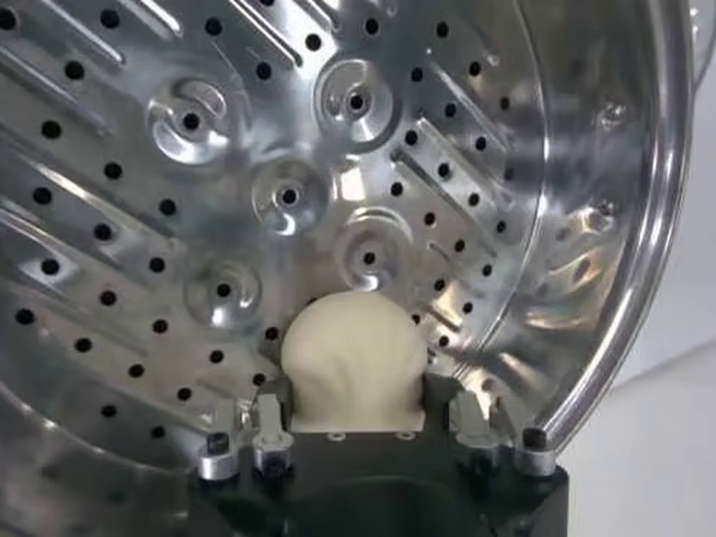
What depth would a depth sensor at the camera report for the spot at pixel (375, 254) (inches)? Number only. 9.4
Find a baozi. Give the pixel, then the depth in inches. (355, 361), 8.8 in
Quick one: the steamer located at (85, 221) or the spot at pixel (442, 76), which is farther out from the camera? spot at pixel (442, 76)
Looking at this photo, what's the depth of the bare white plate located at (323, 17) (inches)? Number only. not in this picture
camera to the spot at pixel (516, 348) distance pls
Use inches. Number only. 10.3
